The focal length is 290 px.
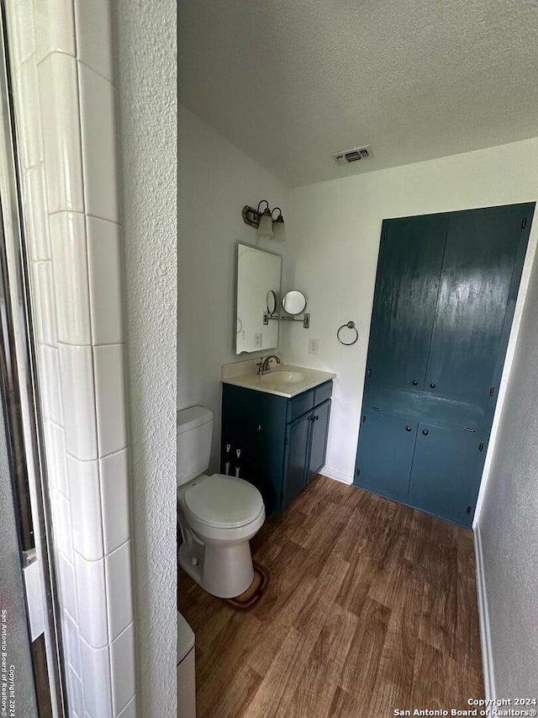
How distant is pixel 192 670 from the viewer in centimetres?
86

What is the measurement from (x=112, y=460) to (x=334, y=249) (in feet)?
7.26

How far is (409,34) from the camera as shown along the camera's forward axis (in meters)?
1.07

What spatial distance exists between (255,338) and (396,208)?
1.34 m

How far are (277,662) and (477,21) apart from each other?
2.49 m

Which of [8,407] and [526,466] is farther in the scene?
[526,466]

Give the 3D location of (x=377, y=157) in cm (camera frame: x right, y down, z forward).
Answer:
(69, -129, 189)

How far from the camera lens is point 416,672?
3.88ft

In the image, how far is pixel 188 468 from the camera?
165cm

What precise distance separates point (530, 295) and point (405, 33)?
1.38 metres

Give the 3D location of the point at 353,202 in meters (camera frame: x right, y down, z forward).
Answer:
(0.63, -1.16, 2.18)

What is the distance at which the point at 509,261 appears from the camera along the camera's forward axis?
1.74 m

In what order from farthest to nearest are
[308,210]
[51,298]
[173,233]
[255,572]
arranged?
1. [308,210]
2. [255,572]
3. [173,233]
4. [51,298]

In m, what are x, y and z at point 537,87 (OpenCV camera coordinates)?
(1.16, -1.17, 1.27)

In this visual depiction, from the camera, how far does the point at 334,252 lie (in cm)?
229

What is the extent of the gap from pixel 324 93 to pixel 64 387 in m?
1.66

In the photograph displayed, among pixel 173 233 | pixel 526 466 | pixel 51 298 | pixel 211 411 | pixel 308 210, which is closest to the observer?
pixel 51 298

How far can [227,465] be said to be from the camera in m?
2.03

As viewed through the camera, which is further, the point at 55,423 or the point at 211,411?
the point at 211,411

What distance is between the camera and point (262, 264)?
2.19 m

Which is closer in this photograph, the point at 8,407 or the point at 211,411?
the point at 8,407

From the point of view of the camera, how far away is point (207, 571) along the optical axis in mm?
1467

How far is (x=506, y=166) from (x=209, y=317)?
1.95 meters
